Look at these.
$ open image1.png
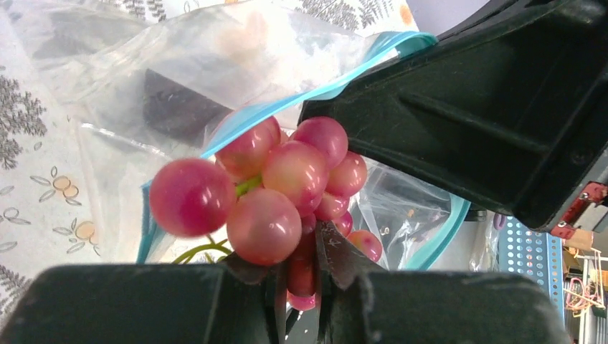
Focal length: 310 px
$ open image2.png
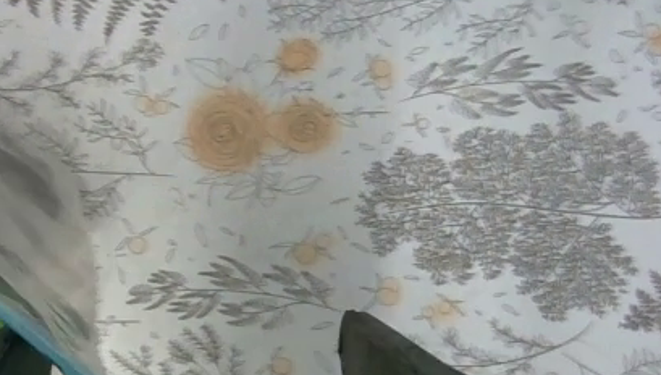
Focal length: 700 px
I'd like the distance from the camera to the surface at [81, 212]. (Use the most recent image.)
The surface at [81, 212] sits about 35.9 cm away.

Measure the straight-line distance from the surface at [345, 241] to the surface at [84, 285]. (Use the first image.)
Just about 7.6 cm.

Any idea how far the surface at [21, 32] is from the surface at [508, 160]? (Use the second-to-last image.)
Roughly 29.4 cm in a straight line.

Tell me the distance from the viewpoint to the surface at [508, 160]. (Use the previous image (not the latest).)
Looks like 10.6 cm.

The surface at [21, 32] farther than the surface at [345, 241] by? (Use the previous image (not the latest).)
10.7 cm, approximately.

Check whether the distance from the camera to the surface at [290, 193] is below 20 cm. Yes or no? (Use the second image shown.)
No

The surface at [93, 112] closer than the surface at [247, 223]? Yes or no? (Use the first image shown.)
No

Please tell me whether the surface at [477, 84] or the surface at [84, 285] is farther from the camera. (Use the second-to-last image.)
That's the surface at [477, 84].

